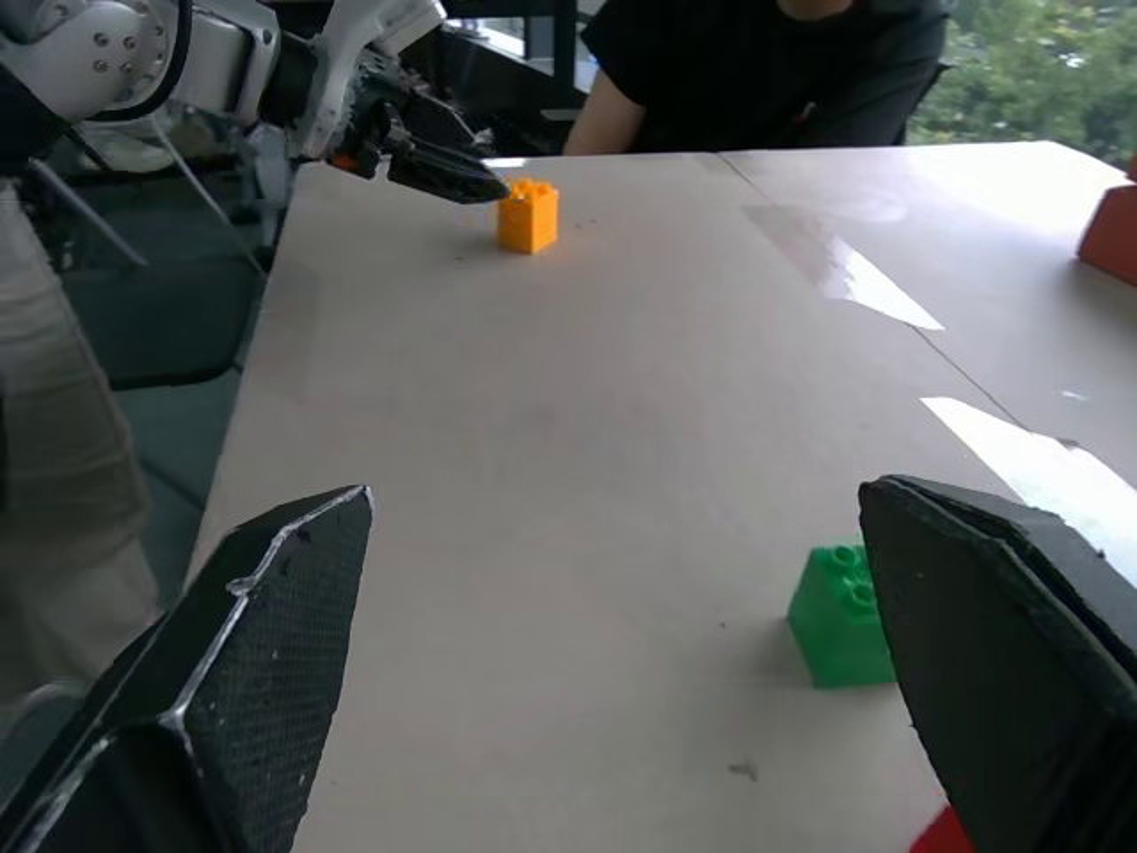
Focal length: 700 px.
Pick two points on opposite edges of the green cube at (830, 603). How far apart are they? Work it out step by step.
Physical span ≈ 4.7 cm
Edge pixels: (817, 548), (851, 686)
Apparent span = √((851 - 817)² + (686 - 548)²) = 142 px
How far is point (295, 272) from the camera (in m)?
0.462
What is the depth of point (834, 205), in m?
0.575
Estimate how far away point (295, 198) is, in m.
0.583
